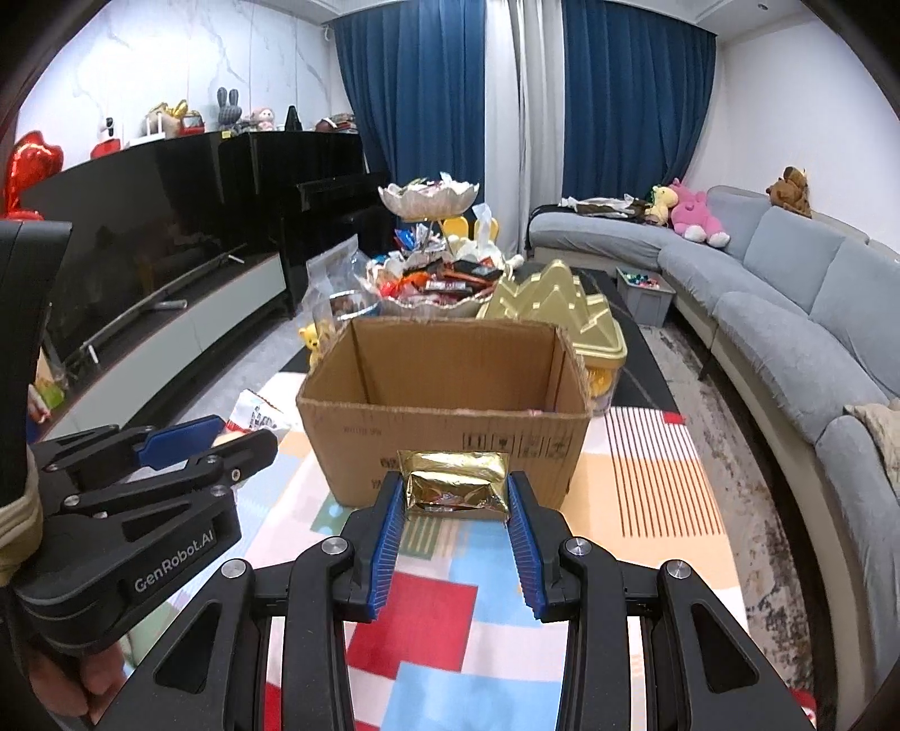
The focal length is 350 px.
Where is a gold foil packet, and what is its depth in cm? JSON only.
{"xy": [457, 485], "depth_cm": 11.3}
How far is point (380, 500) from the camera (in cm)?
9.9
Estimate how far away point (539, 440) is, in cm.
25.0
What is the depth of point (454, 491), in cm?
11.2
